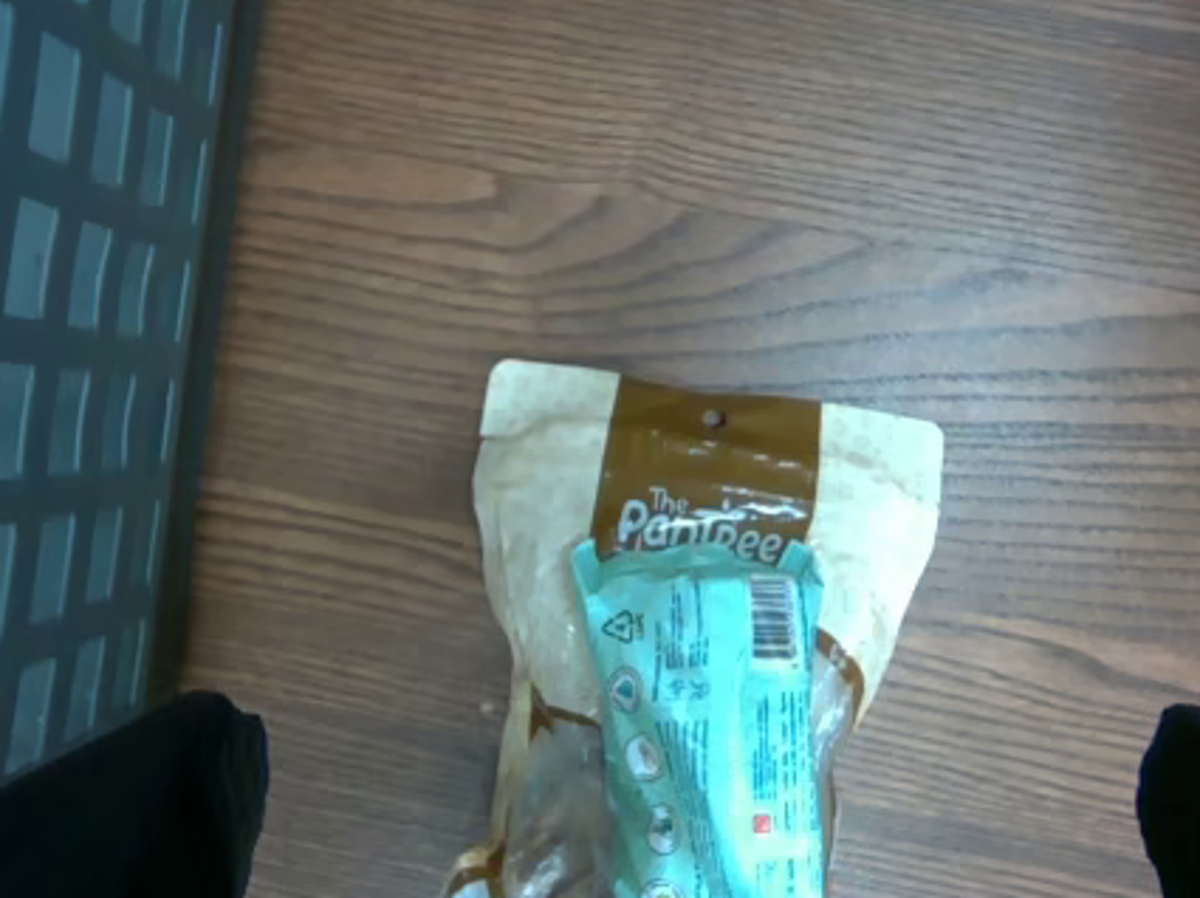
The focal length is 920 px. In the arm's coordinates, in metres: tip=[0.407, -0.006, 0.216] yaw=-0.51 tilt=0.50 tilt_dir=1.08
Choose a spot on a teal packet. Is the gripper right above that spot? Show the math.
Teal packet: at (698, 614)
Spot straight below the gripper: (692, 559)
Error right in the image ≈ 0.002 m
Error up in the image ≈ -0.015 m
Image right, in the arm's axes = (cos(yaw), sin(yaw)) = (cos(-0.51), sin(-0.51)) = (0.873, -0.488)
Image up, in the arm's axes = (-sin(yaw), cos(yaw)) = (0.488, 0.873)
Move = error right × image right + error up × image up = 0.002 × (0.873, -0.488) + (-0.015) × (0.488, 0.873) = (-0.006, -0.014) m
Goal = tip + move = (0.407, -0.006) + (-0.006, -0.014) = (0.401, -0.020) m
Distance to move = √((-0.006)² + (-0.014)²) = 0.015 m
Lined up (within 0.02 m)? 0.015 < 0.02, so yes
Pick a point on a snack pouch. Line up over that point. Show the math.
Snack pouch: at (724, 492)
Spot straight below the gripper: (692, 559)
Error right in the image ≈ 0.009 m
Error up in the image ≈ 0.020 m
Image right, in the arm's axes = (cos(yaw), sin(yaw)) = (cos(-0.51), sin(-0.51)) = (0.873, -0.488)
Image up, in the arm's axes = (-sin(yaw), cos(yaw)) = (0.488, 0.873)
Move = error right × image right + error up × image up = 0.009 × (0.873, -0.488) + 0.020 × (0.488, 0.873) = (0.018, 0.013) m
Goal = tip + move = (0.407, -0.006) + (0.018, 0.013) = (0.425, 0.007) m
Distance to move = √(0.018² + 0.013²) = 0.022 m
Already lined up (within 0.02 m)? 0.022 ≥ 0.02, so no
